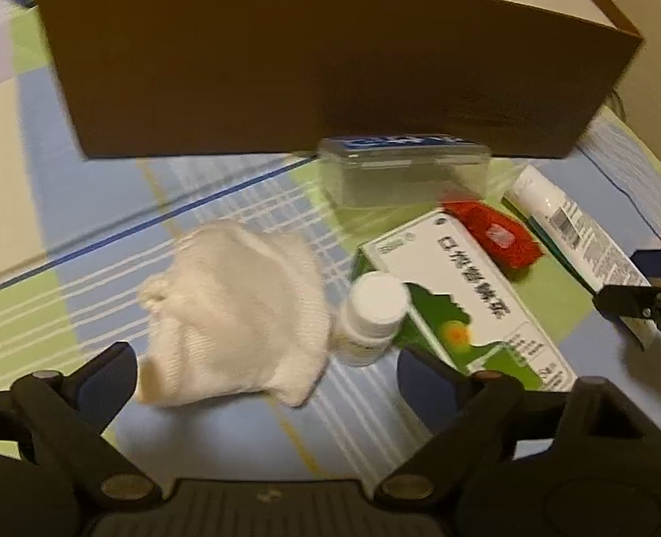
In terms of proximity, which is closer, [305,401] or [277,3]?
[277,3]

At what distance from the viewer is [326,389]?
21.8cm

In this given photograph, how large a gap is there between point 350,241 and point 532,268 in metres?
0.11

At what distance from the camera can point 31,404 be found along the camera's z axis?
76 mm

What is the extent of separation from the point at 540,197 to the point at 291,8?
7.20 inches

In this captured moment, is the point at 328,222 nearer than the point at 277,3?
No

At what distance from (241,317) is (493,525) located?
140 mm

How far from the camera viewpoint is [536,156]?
31.9 cm

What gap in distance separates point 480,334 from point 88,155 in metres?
0.24

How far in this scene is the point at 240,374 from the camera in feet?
0.61

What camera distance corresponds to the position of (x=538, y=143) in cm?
30.7

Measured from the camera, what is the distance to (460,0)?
197mm

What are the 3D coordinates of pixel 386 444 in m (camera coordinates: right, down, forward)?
(0.027, 0.081, 0.210)

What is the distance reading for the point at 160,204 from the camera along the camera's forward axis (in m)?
0.25

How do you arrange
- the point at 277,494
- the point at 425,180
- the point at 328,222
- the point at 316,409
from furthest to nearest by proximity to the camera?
1. the point at 328,222
2. the point at 425,180
3. the point at 316,409
4. the point at 277,494

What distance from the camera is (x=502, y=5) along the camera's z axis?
20.0 centimetres

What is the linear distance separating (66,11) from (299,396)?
0.20m

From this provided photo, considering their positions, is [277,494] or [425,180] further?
[425,180]

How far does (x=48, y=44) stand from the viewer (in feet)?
0.59

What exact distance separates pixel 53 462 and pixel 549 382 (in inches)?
7.94

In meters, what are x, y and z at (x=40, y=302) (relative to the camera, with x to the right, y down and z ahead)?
(-0.145, 0.020, 0.212)

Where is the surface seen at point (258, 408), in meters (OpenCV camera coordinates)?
(-0.031, 0.063, 0.209)

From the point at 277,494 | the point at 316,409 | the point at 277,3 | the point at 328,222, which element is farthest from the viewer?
the point at 328,222
